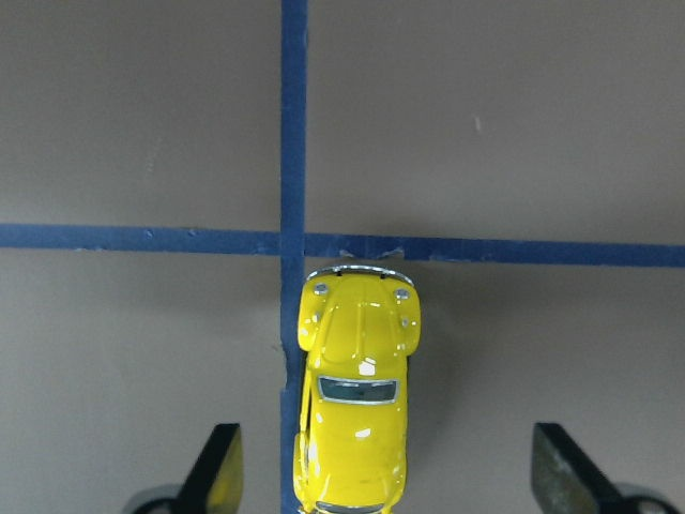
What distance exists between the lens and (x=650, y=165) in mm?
180

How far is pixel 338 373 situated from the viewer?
0.156m

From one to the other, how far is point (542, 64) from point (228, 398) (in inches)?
6.63

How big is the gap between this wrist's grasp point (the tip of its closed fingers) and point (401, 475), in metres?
0.016

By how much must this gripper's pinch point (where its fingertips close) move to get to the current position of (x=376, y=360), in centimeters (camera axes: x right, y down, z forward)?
(-0.3, -2.6, -0.4)

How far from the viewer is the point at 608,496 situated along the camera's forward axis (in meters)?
0.110

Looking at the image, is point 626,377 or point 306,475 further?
point 626,377

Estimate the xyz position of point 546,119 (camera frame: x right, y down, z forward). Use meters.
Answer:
(0.071, -0.050, 0.176)

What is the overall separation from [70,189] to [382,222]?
113 mm

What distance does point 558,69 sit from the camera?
0.568 feet

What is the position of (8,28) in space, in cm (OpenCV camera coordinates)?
(-11.6, -7.9, 16.9)

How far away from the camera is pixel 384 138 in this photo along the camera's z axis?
0.579ft

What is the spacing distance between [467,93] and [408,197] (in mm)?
41

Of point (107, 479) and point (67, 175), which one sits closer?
point (67, 175)

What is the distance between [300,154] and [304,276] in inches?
1.75

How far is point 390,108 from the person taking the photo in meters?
0.175

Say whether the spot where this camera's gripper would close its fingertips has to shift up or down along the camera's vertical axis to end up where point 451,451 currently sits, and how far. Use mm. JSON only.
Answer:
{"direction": "down", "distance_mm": 19}

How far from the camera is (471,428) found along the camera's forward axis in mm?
197

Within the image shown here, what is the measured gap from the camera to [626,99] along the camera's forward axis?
0.575 feet

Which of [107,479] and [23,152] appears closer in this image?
[23,152]

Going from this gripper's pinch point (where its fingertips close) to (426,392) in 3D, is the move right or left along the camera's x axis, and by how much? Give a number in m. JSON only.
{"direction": "right", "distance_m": 0.019}

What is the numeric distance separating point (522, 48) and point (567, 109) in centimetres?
2.7

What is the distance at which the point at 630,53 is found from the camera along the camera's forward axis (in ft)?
0.566

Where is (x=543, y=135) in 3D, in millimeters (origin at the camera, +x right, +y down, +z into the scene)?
(71, -44, 177)

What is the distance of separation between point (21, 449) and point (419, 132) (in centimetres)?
19.7
